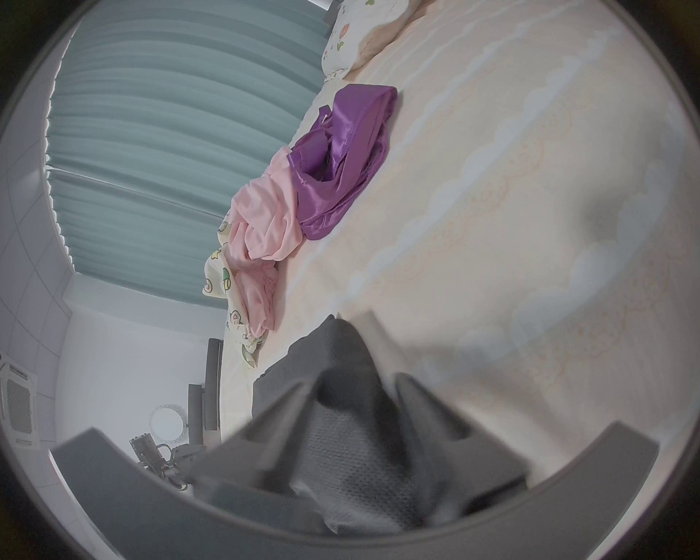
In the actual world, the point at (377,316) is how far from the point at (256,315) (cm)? 19
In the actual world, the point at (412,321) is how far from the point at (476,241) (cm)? 5
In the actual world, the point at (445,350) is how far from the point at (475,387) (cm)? 2
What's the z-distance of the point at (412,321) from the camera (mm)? 99
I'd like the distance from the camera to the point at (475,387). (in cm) 6
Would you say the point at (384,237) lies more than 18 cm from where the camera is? no
